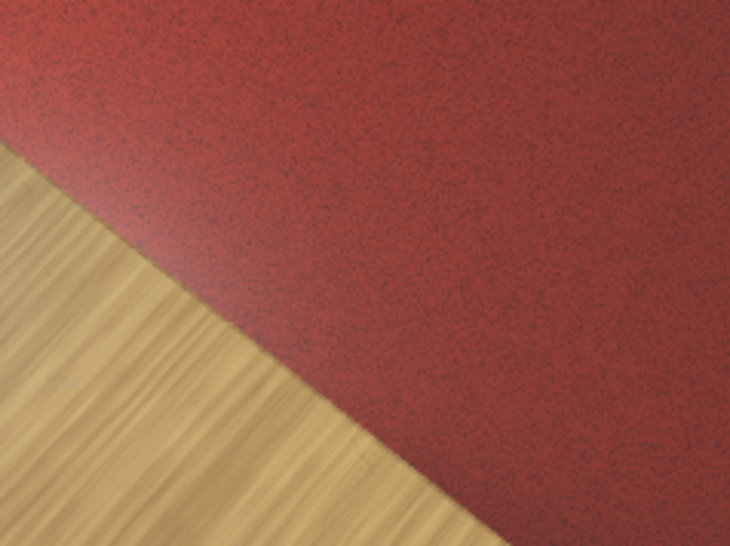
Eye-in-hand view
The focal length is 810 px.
Depth reading at the spot at (x=314, y=489)? No need to be exact. Use a full sentence.
The image puts the spot at (x=314, y=489) at a depth of 0.3 m.

Which one is more distant from the lens: the spot at (x=351, y=38) or the spot at (x=222, y=332)? Use a full sentence.
Between the spot at (x=222, y=332) and the spot at (x=351, y=38), the one that lies farther from the camera is the spot at (x=351, y=38).

Tell me how far into the scene the spot at (x=320, y=369) sits, measured from the camera. No need to be exact. Use a full sentence.
From the viewpoint of this photo, the spot at (x=320, y=369) is 1.3 m away.

How far is the spot at (x=584, y=157) from where the picture was taken? No need to be exact. Use a full sentence.
In this image, the depth of the spot at (x=584, y=157) is roughly 1.4 m.

What's the straight distance from the spot at (x=351, y=38) over to the spot at (x=222, y=332)? No need to be exact. Use a full sentence.
A string stretched from the spot at (x=351, y=38) to the spot at (x=222, y=332) would measure 1.3 m.

the spot at (x=599, y=216) or the spot at (x=102, y=357) nearer to camera
Use a full sentence.
From the camera's viewpoint, the closer of the spot at (x=599, y=216) and the spot at (x=102, y=357) is the spot at (x=102, y=357).

Calculate the distance from the spot at (x=102, y=357) to the spot at (x=599, y=216). No need to be exact. Use a full sentence.
A string stretched from the spot at (x=102, y=357) to the spot at (x=599, y=216) would measure 1.1 m.

Can you measure the spot at (x=320, y=369) to the spot at (x=314, y=489)? No need to be exact. Use a full sentence.
The distance of the spot at (x=320, y=369) from the spot at (x=314, y=489) is about 1.0 m.

